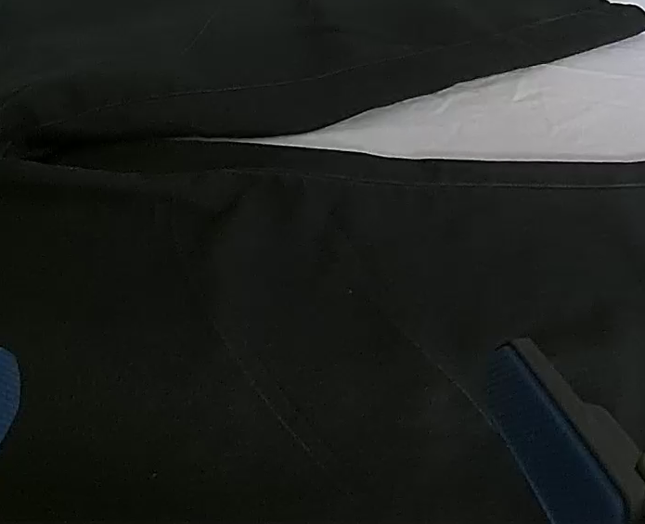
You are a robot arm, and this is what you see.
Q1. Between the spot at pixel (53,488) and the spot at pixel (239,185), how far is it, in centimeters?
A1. 15.7 cm

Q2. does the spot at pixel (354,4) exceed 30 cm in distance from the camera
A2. yes

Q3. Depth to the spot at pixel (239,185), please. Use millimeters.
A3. 264 mm

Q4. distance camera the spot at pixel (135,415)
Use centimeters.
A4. 19.3 cm

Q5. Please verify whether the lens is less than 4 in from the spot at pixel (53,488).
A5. no

